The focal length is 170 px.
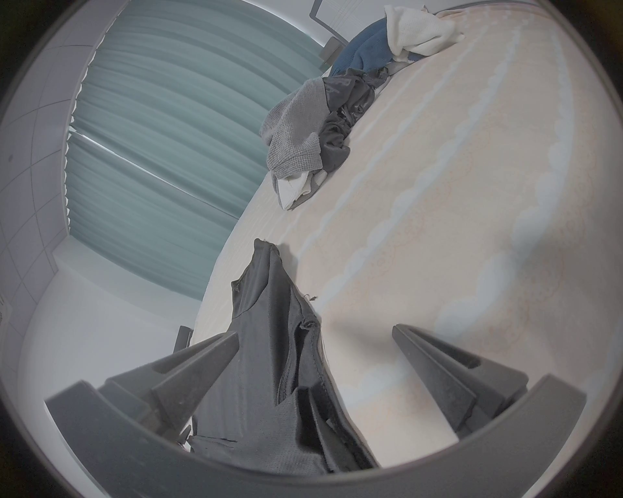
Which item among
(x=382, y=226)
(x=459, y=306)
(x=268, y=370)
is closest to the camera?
(x=459, y=306)

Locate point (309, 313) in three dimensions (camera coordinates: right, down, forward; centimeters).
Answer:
(-0.2, 5.6, 14.0)

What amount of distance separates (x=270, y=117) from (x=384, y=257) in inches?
12.63

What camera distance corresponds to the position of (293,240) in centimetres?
24.2

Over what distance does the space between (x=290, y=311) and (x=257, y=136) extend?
149.1cm

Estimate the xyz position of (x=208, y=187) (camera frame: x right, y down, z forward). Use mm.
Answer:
(-969, -576, 1375)

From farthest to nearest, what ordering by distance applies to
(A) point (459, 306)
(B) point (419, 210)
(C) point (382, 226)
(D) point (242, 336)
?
1. (D) point (242, 336)
2. (C) point (382, 226)
3. (B) point (419, 210)
4. (A) point (459, 306)

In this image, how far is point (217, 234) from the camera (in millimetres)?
1688

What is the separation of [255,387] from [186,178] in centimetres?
177.4

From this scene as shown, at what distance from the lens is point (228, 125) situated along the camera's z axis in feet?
3.587

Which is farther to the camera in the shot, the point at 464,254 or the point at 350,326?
the point at 350,326

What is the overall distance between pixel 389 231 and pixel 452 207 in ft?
0.152

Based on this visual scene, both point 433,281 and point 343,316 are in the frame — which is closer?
point 433,281

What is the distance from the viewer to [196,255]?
1818 mm

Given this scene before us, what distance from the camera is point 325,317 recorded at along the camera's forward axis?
130 millimetres

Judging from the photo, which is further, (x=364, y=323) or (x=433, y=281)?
(x=364, y=323)

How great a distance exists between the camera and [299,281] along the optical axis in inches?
7.22

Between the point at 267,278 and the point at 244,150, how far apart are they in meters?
1.433

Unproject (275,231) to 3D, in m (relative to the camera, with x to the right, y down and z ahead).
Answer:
(-0.069, -0.034, 0.324)

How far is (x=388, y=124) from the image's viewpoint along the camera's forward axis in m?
0.171

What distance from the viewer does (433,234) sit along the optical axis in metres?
0.087

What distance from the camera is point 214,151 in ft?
3.914

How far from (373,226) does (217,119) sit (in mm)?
1598
